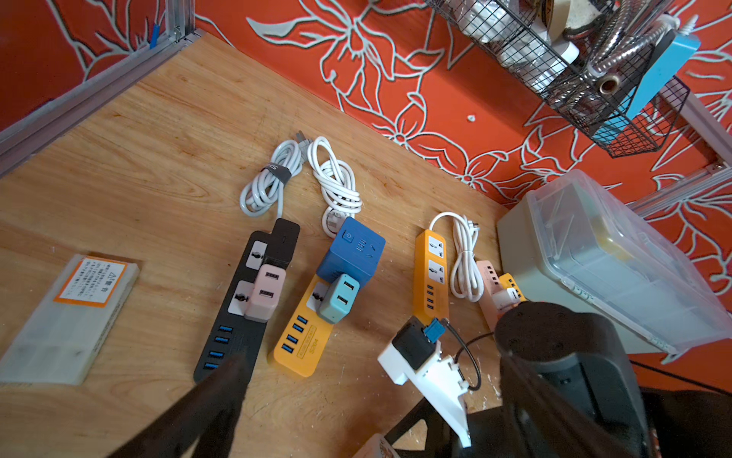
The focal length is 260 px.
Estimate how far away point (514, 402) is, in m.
0.08
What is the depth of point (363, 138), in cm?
58.0
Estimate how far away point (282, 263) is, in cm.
26.6
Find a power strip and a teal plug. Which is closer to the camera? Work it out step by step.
Power strip: pixel (431, 302), depth ~ 39.7 cm
Teal plug: pixel (341, 293), depth ~ 28.2 cm
Compare the depths: 28.2 < 39.7
Closer to the camera: teal plug
